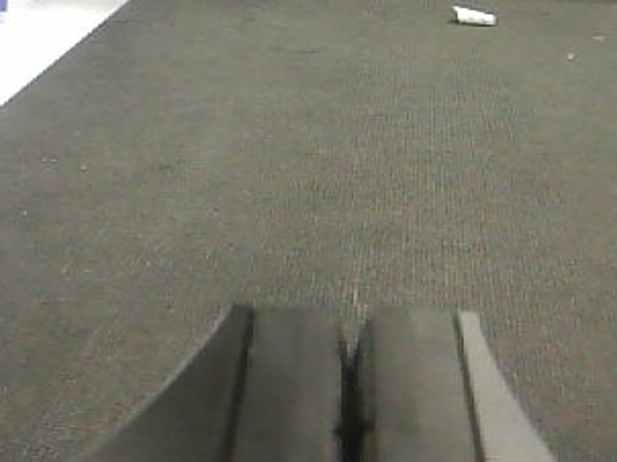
- From the camera's point of view, is pixel 103,397 more than 20 cm away? Format: JSON
- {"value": true}
- depth check: pixel 425,111 vs pixel 137,17, which is farther
Format: JSON
- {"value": "pixel 137,17"}
- How much further from the lens than pixel 90,274 is pixel 150,78? Answer in cm. Format: JSON
- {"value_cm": 26.0}
